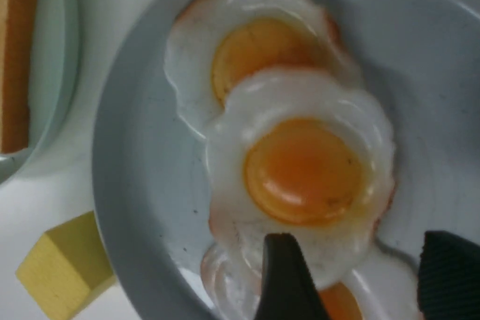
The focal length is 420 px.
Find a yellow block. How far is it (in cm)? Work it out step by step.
Position in the image: (66, 268)
Endpoints: (31, 296), (101, 241)
Size in the image = sqrt((101 - 31)**2 + (296 - 241)**2) = 89 px
Actual size ~ 4.3 cm
Depth = focal length * actual size / size in the image = 420 * 4.3 / 89 = 20.3 cm
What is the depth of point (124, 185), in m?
0.20
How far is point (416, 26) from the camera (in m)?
0.14
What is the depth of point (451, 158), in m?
0.15
